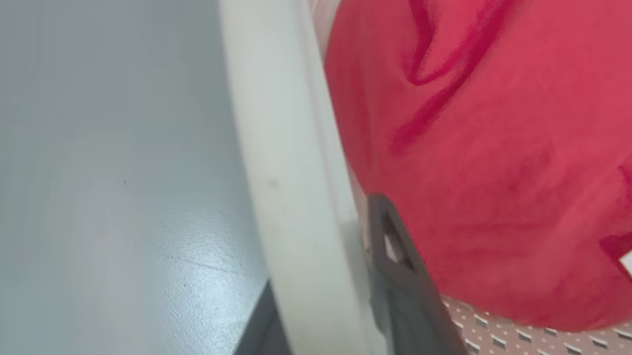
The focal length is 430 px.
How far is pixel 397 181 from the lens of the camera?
0.493ft

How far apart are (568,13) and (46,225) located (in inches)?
9.52

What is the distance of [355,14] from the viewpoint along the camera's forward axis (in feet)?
0.51

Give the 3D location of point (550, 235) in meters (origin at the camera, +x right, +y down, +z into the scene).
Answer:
(0.081, 0.020, 0.141)

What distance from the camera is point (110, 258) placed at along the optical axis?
0.22m

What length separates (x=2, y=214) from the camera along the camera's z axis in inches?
8.46

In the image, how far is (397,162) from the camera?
14.7 centimetres

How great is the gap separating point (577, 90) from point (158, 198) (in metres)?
0.19

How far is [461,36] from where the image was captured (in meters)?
0.14

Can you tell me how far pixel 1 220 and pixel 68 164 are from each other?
1.56 inches

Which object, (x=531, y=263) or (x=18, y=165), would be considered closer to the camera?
(x=531, y=263)

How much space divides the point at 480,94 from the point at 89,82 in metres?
0.19

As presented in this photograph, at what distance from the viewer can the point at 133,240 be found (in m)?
0.22

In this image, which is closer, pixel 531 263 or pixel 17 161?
pixel 531 263

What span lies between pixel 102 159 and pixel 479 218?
0.589 ft

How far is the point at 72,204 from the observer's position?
21.8 centimetres

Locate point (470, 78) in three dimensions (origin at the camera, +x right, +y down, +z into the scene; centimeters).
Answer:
(5.0, -3.2, 13.3)

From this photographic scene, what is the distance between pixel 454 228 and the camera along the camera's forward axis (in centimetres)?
15.3

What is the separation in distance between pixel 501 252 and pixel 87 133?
0.20m

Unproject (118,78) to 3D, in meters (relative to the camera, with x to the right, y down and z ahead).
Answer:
(-0.099, -0.050, 0.220)

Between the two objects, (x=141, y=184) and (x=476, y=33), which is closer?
(x=476, y=33)
